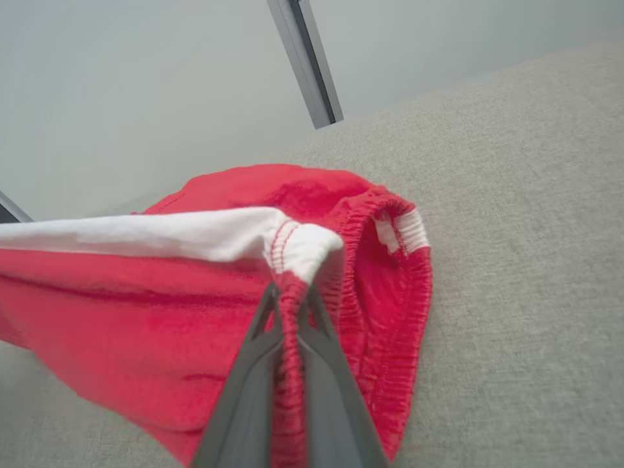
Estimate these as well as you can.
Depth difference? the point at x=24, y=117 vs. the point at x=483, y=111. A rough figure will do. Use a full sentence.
The point at x=24, y=117 is farther from the camera than the point at x=483, y=111 by 0.47 m.
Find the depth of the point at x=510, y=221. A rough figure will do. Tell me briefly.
The point at x=510, y=221 is at a depth of 0.19 m.
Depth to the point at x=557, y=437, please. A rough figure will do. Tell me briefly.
The depth at the point at x=557, y=437 is 0.12 m.
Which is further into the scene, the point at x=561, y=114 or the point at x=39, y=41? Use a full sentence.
Of the point at x=561, y=114 and the point at x=39, y=41, the camera is farther from the point at x=39, y=41.
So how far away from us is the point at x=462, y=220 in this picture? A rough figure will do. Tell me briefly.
The depth of the point at x=462, y=220 is 0.20 m.
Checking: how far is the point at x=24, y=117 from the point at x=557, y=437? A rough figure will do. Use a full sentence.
A string stretched from the point at x=24, y=117 to the point at x=557, y=437 would measure 1.10 m.
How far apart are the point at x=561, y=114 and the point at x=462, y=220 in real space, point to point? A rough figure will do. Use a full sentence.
In the real scene, the point at x=561, y=114 and the point at x=462, y=220 are separated by 0.13 m, point to point.
